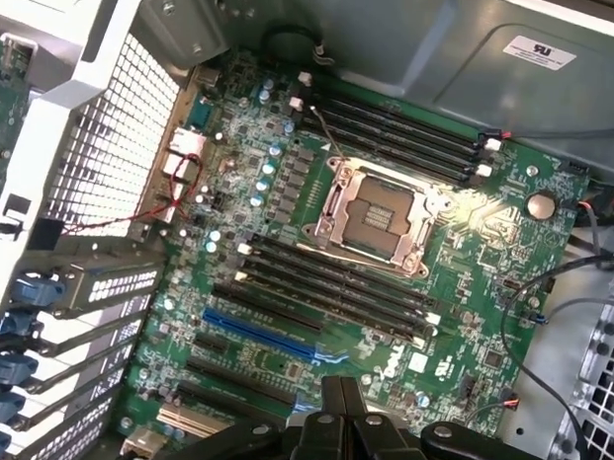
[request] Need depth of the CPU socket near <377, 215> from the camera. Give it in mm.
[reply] 299 millimeters.
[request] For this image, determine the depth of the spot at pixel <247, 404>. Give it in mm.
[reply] 300 millimeters.
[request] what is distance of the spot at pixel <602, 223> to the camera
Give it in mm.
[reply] 302 millimeters.
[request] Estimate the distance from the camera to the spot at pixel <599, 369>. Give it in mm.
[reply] 302 millimeters.
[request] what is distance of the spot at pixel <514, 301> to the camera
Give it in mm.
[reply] 294 millimeters.
